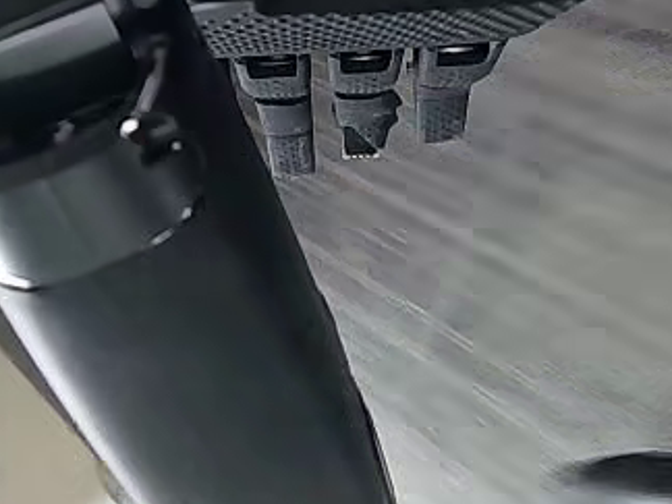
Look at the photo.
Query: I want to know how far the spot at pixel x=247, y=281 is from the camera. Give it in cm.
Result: Approximately 6.4 centimeters
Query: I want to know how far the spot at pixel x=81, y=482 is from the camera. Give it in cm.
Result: Approximately 104.4 centimeters
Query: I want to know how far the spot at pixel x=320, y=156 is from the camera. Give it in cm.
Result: Approximately 73.3 centimeters
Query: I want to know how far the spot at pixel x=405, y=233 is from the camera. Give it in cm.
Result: Approximately 69.9 centimeters
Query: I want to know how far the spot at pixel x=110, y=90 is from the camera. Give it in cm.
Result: Approximately 5.8 centimeters
